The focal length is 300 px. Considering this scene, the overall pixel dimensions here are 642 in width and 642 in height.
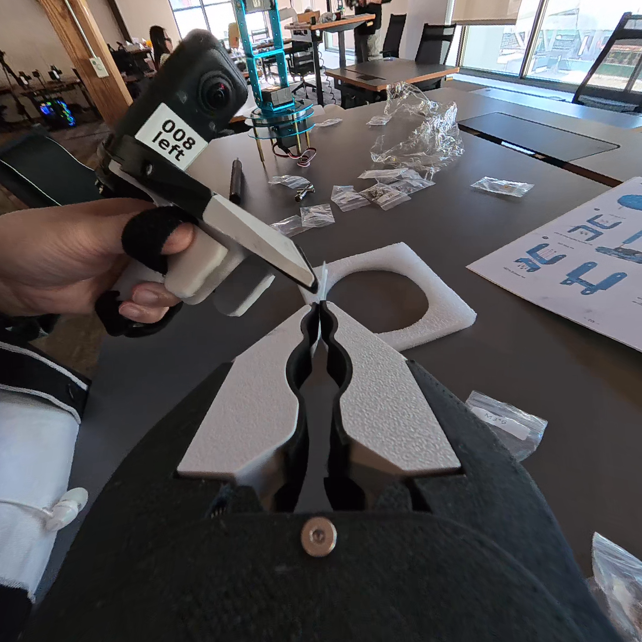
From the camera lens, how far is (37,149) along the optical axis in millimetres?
1488

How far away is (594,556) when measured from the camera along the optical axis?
0.425 feet

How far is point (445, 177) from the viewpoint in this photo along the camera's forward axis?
42.4 cm

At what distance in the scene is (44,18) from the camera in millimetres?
4974

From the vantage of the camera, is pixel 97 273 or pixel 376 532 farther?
pixel 97 273

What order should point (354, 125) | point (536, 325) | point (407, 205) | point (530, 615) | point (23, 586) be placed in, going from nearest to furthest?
point (530, 615), point (23, 586), point (536, 325), point (407, 205), point (354, 125)

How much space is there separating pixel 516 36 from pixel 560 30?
556mm

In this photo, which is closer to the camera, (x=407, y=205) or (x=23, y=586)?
(x=23, y=586)

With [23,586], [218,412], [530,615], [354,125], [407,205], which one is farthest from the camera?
[354,125]

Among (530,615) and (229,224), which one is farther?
(229,224)

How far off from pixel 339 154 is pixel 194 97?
388 mm

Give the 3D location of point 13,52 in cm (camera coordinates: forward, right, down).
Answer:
(492.4, -490.8, -428.6)

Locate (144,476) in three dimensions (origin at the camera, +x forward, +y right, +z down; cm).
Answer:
(6.3, -3.8, 3.3)

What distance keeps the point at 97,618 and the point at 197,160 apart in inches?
27.88

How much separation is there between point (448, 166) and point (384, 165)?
0.095 metres

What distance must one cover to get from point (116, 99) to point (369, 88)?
2338 mm

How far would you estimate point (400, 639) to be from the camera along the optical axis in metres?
0.038

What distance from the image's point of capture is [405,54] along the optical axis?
4.879 metres

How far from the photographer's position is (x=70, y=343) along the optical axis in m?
1.878

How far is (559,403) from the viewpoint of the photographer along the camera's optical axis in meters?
0.183

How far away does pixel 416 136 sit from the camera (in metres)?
0.487

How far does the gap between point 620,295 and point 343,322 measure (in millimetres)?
250

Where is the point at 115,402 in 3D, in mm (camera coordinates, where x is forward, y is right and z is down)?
(224, -155, 62)
